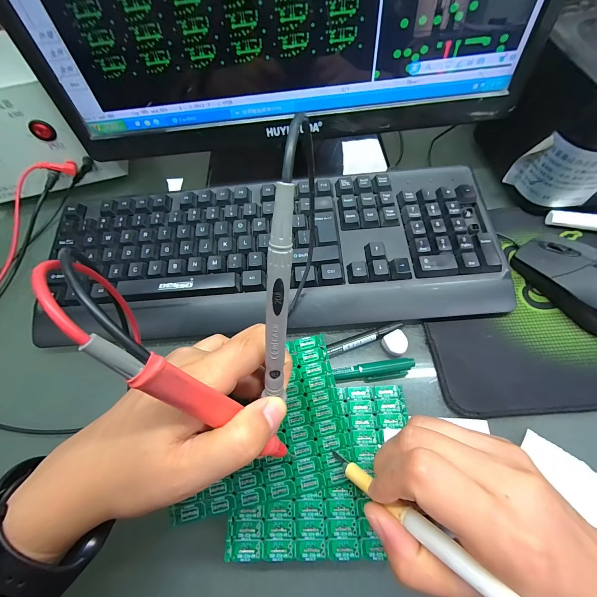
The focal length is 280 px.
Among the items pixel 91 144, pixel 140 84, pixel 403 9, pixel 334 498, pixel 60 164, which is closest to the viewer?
pixel 334 498

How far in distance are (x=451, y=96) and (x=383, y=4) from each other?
0.099 meters

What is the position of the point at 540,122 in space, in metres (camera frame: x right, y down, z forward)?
(0.229, -0.167, 0.272)

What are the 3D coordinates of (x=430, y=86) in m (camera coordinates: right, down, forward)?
(0.123, -0.197, 0.267)

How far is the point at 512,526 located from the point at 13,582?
211 millimetres

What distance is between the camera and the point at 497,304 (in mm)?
249

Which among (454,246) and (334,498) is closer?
(334,498)

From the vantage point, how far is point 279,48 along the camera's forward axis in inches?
9.55

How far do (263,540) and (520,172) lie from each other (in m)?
0.399

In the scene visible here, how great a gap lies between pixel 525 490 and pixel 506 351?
5.97 inches

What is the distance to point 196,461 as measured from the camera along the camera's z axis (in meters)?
0.122

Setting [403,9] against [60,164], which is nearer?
[403,9]

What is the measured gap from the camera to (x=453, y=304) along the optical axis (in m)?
0.248

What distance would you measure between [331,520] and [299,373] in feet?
0.303

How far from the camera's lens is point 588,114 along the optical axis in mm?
233

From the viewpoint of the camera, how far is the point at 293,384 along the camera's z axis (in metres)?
0.205

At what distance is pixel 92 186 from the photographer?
374mm

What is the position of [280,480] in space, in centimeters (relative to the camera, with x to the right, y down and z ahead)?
(-1.2, 12.1, 18.7)

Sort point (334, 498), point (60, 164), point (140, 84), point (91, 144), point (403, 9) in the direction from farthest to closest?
point (60, 164) > point (91, 144) > point (140, 84) > point (403, 9) > point (334, 498)

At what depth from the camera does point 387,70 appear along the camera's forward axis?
0.257 meters

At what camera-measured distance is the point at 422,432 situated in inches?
5.77

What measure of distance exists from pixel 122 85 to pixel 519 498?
0.400 meters

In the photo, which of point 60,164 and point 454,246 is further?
point 60,164
